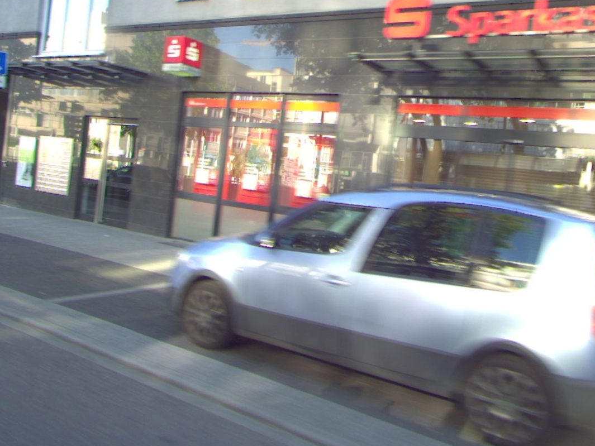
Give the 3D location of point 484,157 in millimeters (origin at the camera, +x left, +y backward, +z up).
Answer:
(-4971, -14182, 1674)

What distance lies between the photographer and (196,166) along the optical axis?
12.2 meters

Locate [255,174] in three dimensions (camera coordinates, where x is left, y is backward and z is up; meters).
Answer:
(0.79, -10.69, 0.89)

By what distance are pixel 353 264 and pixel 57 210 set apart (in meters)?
11.3

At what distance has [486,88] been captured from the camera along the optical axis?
784cm

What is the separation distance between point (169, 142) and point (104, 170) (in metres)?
2.18

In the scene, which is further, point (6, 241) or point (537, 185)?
point (537, 185)

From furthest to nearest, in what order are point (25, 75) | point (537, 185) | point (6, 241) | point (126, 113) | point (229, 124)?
point (25, 75) > point (537, 185) > point (126, 113) > point (229, 124) > point (6, 241)

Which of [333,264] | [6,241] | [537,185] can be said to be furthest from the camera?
[537,185]

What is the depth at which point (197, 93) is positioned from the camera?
1117 cm

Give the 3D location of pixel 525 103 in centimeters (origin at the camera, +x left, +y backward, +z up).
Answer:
(-344, -801, 174)

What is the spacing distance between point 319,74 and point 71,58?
704 centimetres

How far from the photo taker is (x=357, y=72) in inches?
356

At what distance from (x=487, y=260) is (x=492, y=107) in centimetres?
568

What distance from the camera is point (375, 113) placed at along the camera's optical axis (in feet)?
29.0

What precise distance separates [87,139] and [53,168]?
1.21 meters

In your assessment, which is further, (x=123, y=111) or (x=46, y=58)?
(x=46, y=58)

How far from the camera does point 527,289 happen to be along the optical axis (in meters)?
3.46

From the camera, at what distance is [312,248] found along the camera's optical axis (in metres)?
4.70

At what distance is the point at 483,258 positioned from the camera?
12.1ft

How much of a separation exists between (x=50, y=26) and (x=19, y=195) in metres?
4.21

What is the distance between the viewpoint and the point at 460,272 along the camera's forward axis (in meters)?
3.76
